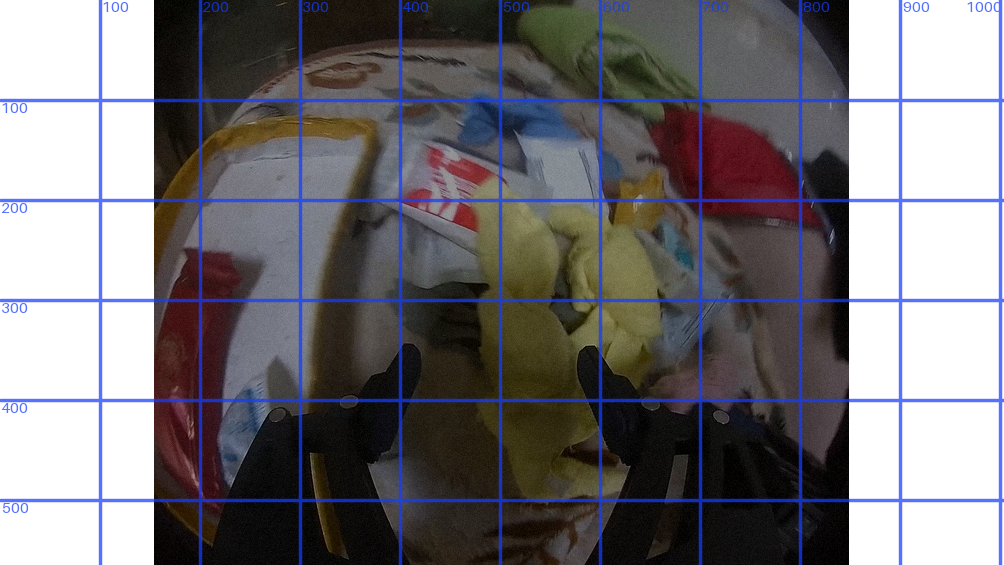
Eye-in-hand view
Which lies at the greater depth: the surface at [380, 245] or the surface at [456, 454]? The surface at [380, 245], by depth.
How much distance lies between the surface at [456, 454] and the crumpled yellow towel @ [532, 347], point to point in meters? Around 0.069 m.
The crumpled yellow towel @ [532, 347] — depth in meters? Roughly 0.120 m from the viewpoint.
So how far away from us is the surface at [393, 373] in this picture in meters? I'd say 0.086 m.
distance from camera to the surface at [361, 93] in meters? 0.231 m or so.
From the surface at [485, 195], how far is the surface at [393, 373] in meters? Looks like 0.109 m.
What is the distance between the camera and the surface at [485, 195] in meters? Approximately 0.150 m.
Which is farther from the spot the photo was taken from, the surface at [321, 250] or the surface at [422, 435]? Farther: the surface at [321, 250]
